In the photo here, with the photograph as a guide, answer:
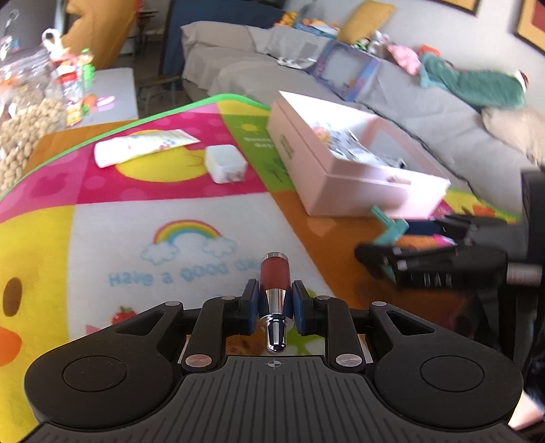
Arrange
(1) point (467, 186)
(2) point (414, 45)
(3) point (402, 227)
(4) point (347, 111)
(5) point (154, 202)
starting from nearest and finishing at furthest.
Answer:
(5) point (154, 202), (3) point (402, 227), (4) point (347, 111), (1) point (467, 186), (2) point (414, 45)

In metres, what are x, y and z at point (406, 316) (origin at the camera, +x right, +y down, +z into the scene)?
(0.049, 0.034, 0.081)

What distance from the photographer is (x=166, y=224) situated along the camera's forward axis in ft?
0.650

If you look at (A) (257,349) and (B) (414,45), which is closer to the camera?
(A) (257,349)

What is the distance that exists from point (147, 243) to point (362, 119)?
398mm

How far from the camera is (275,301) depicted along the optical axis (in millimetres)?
127

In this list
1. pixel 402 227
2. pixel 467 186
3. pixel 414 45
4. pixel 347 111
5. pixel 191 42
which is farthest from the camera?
pixel 191 42

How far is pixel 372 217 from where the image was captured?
287mm

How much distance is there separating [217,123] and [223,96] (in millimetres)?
86

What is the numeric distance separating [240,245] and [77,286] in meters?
0.134

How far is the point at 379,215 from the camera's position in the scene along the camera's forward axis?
0.859ft

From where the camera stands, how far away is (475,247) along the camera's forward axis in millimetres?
152

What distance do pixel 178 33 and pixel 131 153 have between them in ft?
6.672

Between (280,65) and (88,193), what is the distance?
4.545 feet

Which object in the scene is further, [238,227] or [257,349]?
[238,227]

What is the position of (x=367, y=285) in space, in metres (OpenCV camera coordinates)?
(0.083, 0.053, 0.211)

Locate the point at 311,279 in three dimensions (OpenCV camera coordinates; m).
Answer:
(0.030, 0.044, 0.202)

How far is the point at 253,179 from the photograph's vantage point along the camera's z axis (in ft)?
0.924

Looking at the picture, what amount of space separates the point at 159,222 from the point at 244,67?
3.758ft

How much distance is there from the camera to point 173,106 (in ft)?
5.195

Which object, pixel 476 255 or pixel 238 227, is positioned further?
pixel 238 227

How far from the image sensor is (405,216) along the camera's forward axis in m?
0.305

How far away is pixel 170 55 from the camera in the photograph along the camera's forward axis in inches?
64.52
